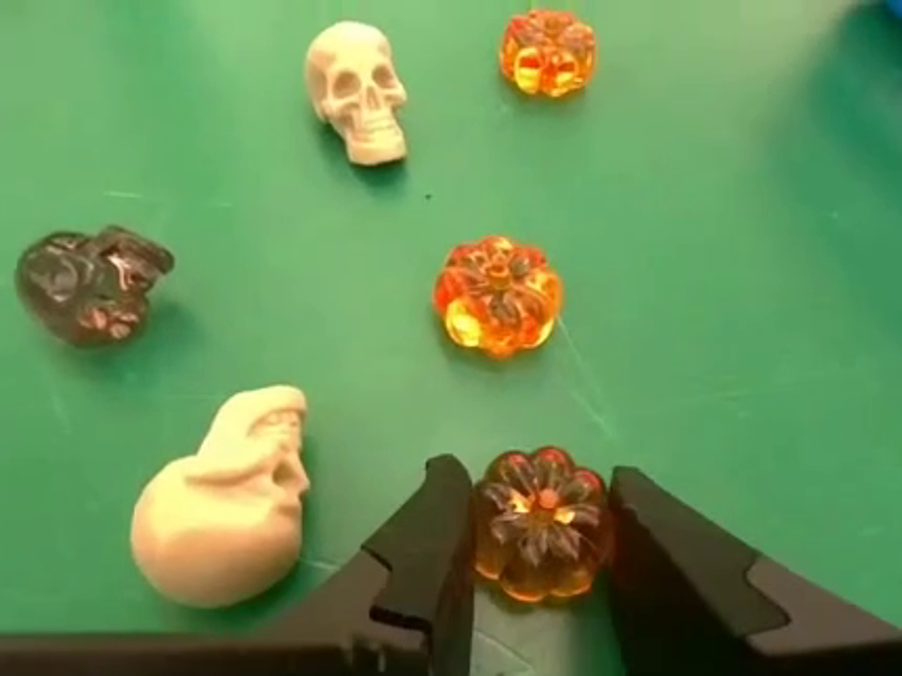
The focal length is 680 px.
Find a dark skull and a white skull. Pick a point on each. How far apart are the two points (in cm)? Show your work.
Dark skull: pixel (93, 284), depth ≈ 10.6 cm
White skull: pixel (225, 523), depth ≈ 8.8 cm
Gap across the image ≈ 4.4 cm
Depth gap = 10.6 − 8.8 = 1.8 cm
Total distance = √(gap across the image² + depth gap²) = √(4.4² + 1.8²) = 4.8 cm
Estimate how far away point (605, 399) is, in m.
0.12
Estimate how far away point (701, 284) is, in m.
0.13
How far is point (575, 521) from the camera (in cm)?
9.7
